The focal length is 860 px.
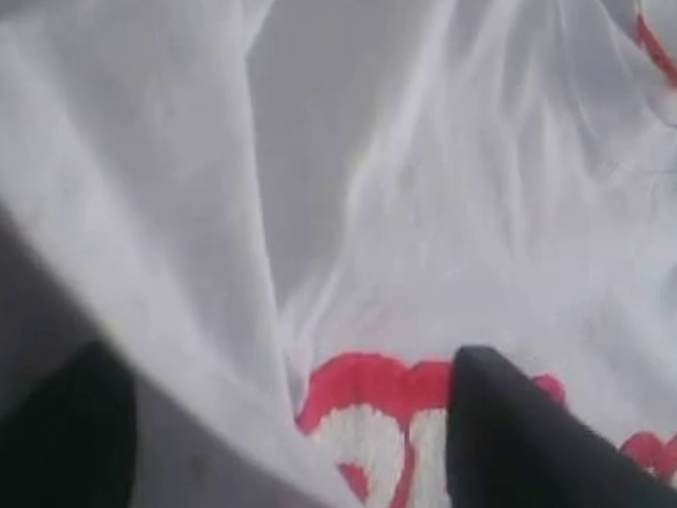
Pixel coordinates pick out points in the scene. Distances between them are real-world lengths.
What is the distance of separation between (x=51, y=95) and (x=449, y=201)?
10.7cm

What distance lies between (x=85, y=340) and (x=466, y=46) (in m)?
0.115

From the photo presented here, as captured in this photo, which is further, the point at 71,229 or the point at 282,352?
the point at 282,352

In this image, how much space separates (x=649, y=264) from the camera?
0.984 ft

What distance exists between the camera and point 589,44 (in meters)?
0.233

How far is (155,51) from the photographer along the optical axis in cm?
12.6

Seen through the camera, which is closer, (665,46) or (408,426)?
(408,426)

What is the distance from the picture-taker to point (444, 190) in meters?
0.197

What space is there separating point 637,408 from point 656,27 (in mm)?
130

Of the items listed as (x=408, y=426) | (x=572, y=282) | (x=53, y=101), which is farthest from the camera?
(x=572, y=282)

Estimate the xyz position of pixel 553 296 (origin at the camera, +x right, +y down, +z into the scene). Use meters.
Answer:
(0.062, 0.012, 0.252)

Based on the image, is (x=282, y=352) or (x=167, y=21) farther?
(x=282, y=352)

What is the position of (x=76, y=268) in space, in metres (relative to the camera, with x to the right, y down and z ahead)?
(-0.036, 0.002, 0.119)

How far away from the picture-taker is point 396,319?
7.63 inches

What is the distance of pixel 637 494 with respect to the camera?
0.281 feet

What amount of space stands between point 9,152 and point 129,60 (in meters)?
0.023

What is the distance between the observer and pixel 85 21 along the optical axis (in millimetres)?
118

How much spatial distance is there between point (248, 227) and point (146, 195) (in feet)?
0.068

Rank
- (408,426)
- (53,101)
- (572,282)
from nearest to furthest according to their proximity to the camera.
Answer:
(53,101) < (408,426) < (572,282)

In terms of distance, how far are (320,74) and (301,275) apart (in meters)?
0.038

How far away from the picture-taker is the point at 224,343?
0.144 meters

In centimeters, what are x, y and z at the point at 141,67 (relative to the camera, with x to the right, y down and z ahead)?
(-2.9, -2.7, 12.4)

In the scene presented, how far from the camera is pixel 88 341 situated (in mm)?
125
